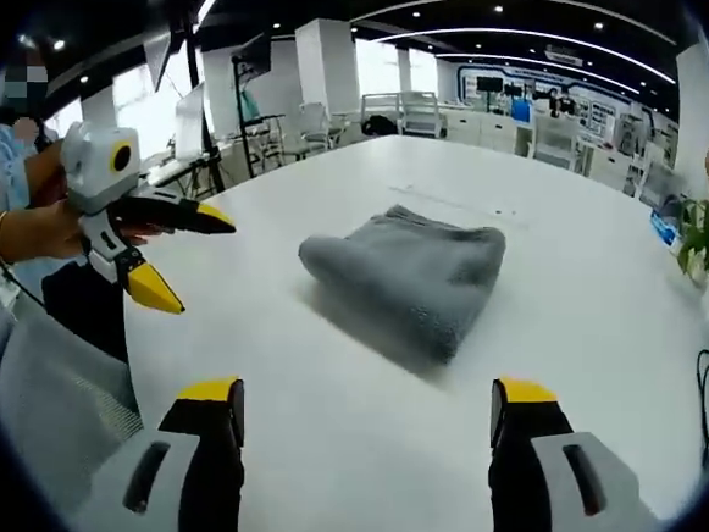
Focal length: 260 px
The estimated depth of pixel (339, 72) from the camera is 3.673 m.
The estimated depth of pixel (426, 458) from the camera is 0.144 m.
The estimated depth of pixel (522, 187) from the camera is 0.514 m.
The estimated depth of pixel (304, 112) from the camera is 3.209 m.
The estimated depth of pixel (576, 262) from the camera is 0.283 m.
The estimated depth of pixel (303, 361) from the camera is 0.225 m.
